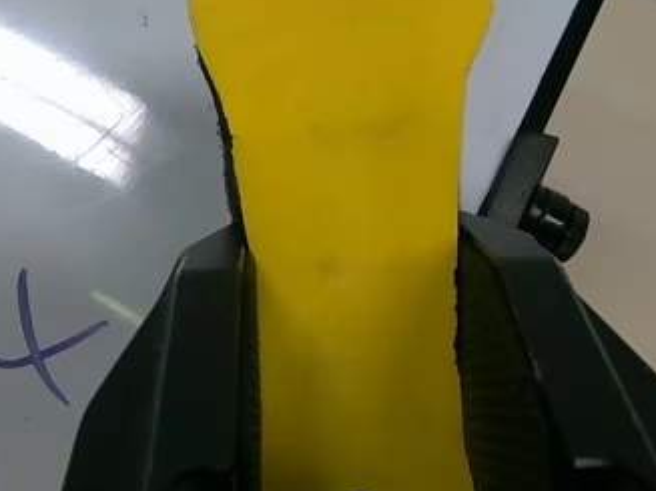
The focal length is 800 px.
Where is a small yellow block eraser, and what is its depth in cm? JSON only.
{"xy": [342, 41], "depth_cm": 9.2}
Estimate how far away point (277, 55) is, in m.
0.09
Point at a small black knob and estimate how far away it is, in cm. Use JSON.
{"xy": [554, 221], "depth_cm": 15.4}
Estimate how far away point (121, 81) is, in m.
0.16
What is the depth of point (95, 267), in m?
0.16
